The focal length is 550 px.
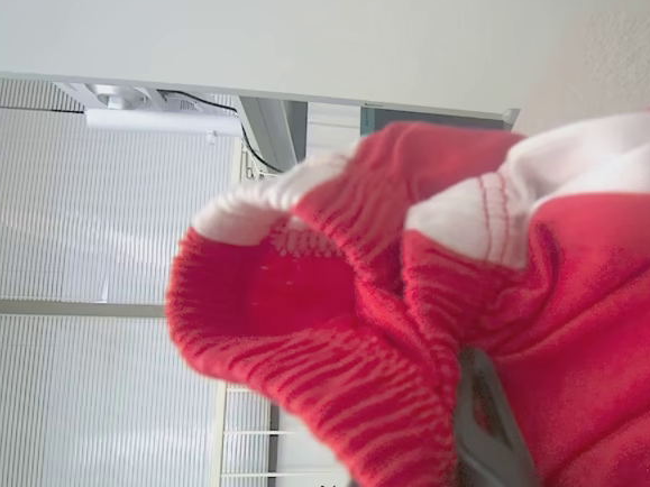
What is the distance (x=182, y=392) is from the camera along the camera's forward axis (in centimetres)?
210.3

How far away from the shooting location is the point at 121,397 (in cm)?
212.0

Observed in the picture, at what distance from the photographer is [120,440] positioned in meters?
2.06

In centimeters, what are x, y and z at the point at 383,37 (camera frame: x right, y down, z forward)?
(8.8, -29.8, 84.7)

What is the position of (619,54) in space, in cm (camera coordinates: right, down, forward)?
(15.9, -10.5, 29.1)

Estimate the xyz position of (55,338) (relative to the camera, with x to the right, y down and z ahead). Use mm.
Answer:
(-981, 362, 2242)

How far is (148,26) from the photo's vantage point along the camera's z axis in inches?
33.42

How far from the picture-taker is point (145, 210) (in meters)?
2.33

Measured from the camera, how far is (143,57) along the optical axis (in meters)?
0.91

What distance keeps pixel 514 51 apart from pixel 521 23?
0.184 feet

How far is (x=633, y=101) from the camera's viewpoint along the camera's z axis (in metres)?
0.26

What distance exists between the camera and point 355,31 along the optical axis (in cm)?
84.2

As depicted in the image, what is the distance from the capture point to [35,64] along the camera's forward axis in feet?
3.07
